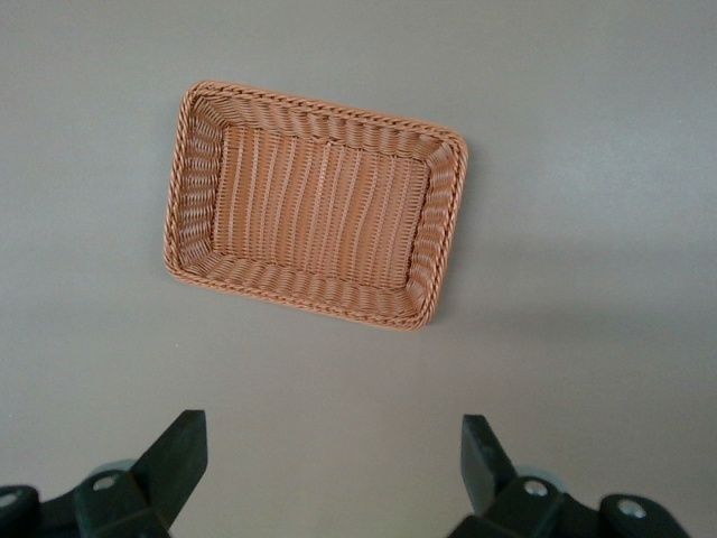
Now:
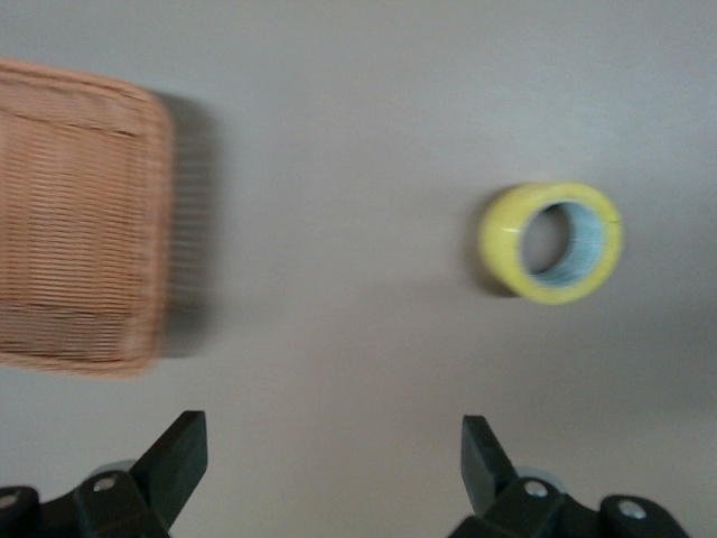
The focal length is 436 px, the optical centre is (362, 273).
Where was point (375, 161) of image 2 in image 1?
[589, 187]
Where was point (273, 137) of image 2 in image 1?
[518, 166]
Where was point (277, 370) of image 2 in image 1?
[498, 338]
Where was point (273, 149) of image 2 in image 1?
[517, 175]
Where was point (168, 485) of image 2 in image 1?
on the gripper
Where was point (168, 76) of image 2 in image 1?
[451, 123]
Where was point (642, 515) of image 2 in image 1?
on the gripper
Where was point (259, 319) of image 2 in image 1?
[490, 298]
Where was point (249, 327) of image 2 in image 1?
[482, 303]
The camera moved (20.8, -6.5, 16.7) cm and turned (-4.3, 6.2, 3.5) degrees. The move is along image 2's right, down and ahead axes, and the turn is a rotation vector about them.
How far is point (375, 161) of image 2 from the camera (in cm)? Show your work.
In image 1: (589, 187)
Lens distortion: small
Without the rotation = (589, 187) rotated by (4.3, -6.2, -3.5) degrees = (529, 145)
Disparity in x = 529 − 375 = 154 px
Pixels from centre = 529 − 362 = 167 px
Depth = (focal length × move right − pixels from centre × move ahead) ÷ disparity = (436 × 20.8 − 167 × 16.7) ÷ 154 = (9068.8 − 2788.9) ÷ 154 = 6279.9 ÷ 154 = 40.8 cm
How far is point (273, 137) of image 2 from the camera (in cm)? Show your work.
In image 1: (518, 166)
Lens distortion: small
Without the rotation = (518, 166) rotated by (4.3, -6.2, -3.5) degrees = (462, 127)
Disparity in x = 462 − 273 = 189 px
Pixels from centre = 462 − 362 = 100 px
Depth = (focal length × move right − pixels from centre × move ahead) ÷ disparity = (436 × 20.8 − 100 × 16.7) ÷ 189 = (9068.8 − 1670) ÷ 189 = 7398.8 ÷ 189 = 39.1 cm
